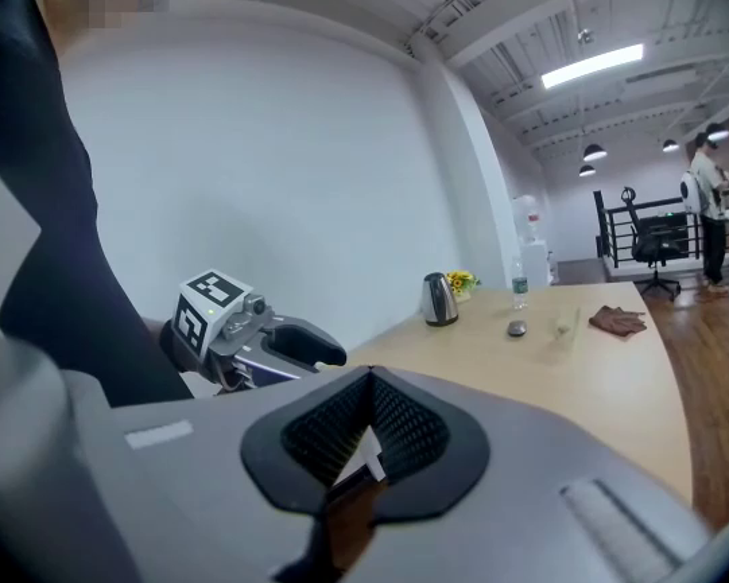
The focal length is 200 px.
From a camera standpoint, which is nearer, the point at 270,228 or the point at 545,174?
the point at 270,228

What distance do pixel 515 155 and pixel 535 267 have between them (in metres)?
2.885

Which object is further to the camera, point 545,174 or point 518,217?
point 545,174

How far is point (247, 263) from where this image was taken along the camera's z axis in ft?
2.137

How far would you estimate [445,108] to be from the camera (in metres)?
1.142

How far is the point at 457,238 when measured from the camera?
4.490 feet

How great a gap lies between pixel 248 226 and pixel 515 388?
928 millimetres

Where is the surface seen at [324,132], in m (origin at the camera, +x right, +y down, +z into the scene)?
(-0.199, -0.744, 0.785)

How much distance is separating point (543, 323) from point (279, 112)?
1.362m

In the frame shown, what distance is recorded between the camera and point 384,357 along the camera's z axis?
2.417ft

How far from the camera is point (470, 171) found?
3.989ft

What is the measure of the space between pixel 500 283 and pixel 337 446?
1608 millimetres

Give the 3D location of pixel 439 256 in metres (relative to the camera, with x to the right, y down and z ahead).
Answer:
(0.487, -0.221, 1.243)

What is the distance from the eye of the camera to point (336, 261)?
0.846 m

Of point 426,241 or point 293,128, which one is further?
point 426,241

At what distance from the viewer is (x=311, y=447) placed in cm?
6.5

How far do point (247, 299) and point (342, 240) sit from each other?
0.679 meters

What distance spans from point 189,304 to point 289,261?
0.583 meters

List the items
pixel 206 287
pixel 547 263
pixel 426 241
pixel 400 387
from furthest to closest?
pixel 547 263 → pixel 426 241 → pixel 206 287 → pixel 400 387

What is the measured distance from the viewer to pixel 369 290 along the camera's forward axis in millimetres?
941

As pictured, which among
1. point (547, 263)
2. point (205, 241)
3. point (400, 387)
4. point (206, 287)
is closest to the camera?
point (400, 387)

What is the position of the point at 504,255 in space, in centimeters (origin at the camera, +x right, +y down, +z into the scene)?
(102.8, -25.0, 128.9)

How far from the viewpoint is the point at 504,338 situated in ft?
1.964
